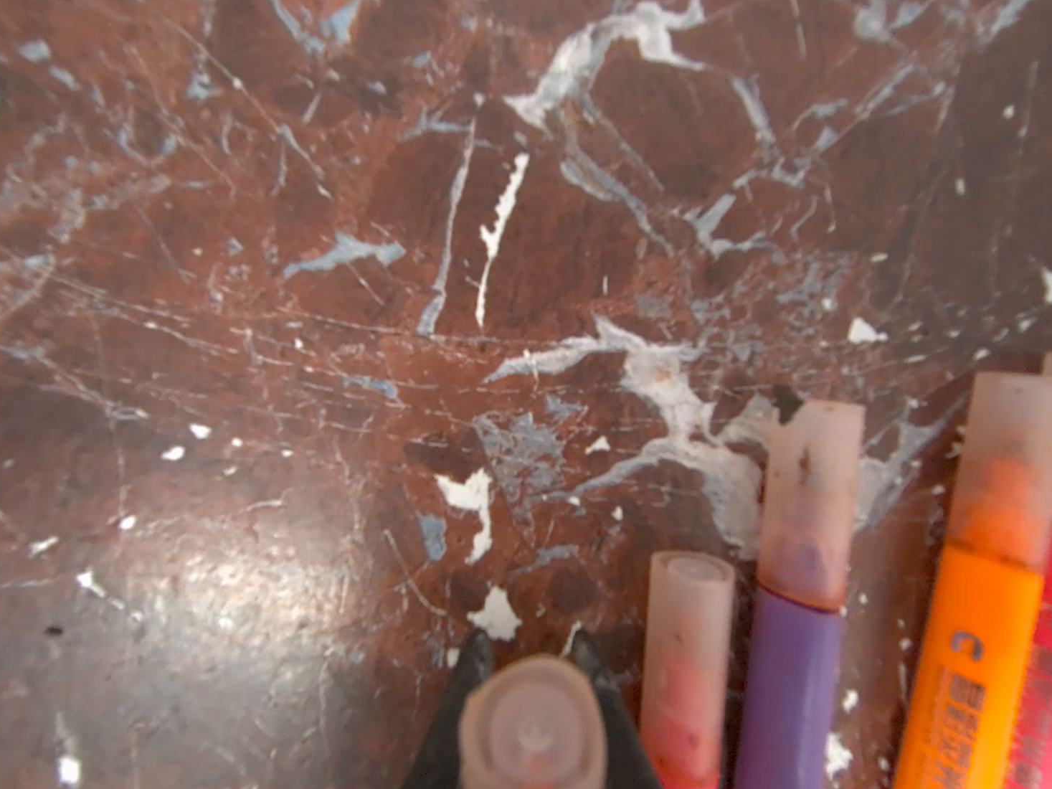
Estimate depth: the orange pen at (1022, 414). Roughly 96 mm
